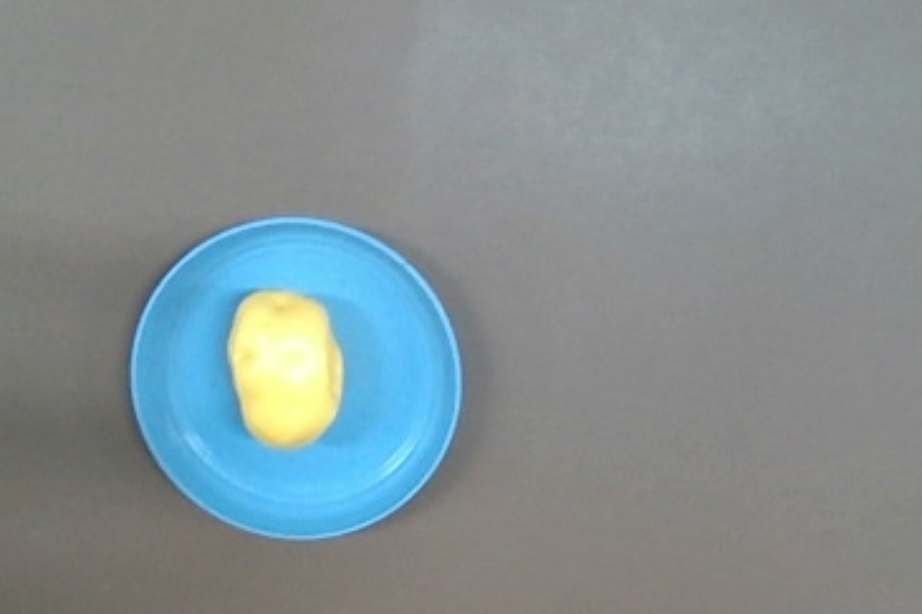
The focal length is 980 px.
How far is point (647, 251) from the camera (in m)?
0.589
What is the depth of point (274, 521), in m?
0.615
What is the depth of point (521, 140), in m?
0.569
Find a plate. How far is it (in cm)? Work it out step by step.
Pixel: (324, 488)
Endpoints: (132, 377), (461, 377)
Size in pixels = 461 − 132 = 329 px
Real size ≈ 19.6 cm
Distance from the camera = focal length × real size ÷ size in pixels = 980 × 19.6 ÷ 329 = 58.4 cm
